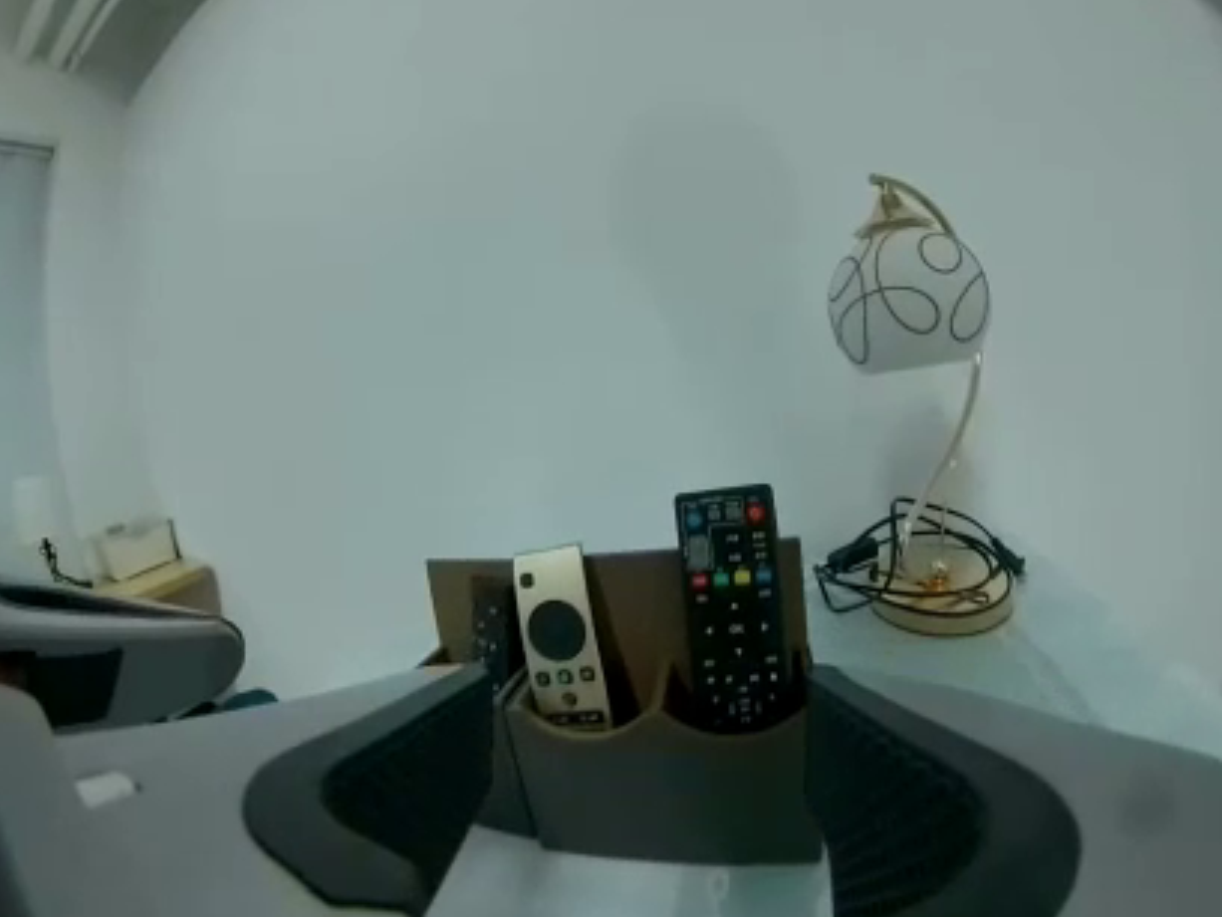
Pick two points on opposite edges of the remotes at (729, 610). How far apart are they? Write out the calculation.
Real size ≈ 4.5 cm
Edges: (689, 616), (780, 603)
Size in the image = √((780 − 689)² + (616 − 603)²) = 92 px
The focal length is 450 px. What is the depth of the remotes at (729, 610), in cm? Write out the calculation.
Depth = focal length × real size / size in the image = 450 × 4.5 / 92 = 22.0 cm
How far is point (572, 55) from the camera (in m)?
0.544
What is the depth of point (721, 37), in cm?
49.5
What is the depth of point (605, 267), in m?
0.592
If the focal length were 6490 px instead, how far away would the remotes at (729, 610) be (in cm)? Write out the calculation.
Depth = focal length × real size / size in the image = 6490 × 4.5 / 92 = 317.4 cm
